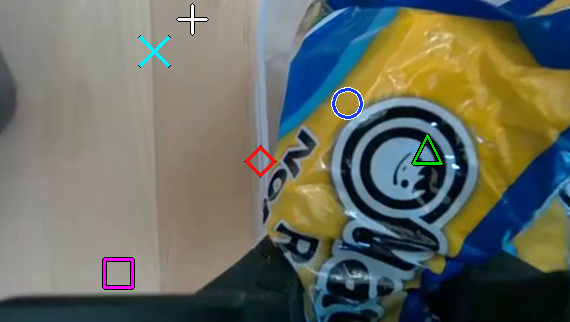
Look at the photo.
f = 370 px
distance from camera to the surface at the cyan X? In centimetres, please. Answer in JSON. {"answer_cm": 18.2}
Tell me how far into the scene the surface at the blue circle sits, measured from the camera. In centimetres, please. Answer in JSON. {"answer_cm": 6.8}
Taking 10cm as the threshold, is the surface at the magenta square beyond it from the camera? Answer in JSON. {"answer": true}
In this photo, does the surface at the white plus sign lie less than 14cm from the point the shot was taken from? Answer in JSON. {"answer": false}
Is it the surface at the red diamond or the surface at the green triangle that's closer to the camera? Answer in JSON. {"answer": "surface at the green triangle"}
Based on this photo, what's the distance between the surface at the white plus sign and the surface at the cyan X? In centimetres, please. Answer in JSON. {"answer_cm": 2.4}
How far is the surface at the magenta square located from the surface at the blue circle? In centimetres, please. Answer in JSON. {"answer_cm": 15.5}
